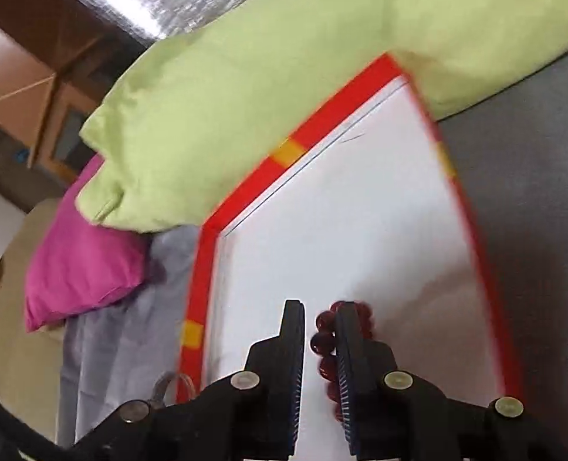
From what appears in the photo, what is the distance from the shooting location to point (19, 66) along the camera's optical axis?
0.710 metres

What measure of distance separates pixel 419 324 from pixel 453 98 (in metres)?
0.159

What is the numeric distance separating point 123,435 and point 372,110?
0.255 m

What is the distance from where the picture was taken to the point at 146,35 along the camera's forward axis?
33.28 inches

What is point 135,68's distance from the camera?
458 mm

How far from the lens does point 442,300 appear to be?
151 millimetres

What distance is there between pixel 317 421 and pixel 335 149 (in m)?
0.199

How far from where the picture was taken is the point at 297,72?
10.13 inches

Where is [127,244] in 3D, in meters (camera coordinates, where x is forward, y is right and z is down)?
(0.540, -0.252, 0.024)

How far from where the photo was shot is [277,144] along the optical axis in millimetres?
302

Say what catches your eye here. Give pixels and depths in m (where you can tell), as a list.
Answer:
- bracelet [325,346]
- lid [395,213]: 0.201 m

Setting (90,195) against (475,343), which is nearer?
(475,343)

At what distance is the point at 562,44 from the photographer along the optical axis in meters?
0.155

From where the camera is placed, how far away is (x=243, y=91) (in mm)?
282

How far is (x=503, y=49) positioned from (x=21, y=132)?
4.057 feet

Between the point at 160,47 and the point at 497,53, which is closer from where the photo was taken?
the point at 497,53

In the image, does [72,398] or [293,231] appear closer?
[293,231]

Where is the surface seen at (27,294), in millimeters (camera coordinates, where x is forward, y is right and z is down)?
(605, -536, 136)
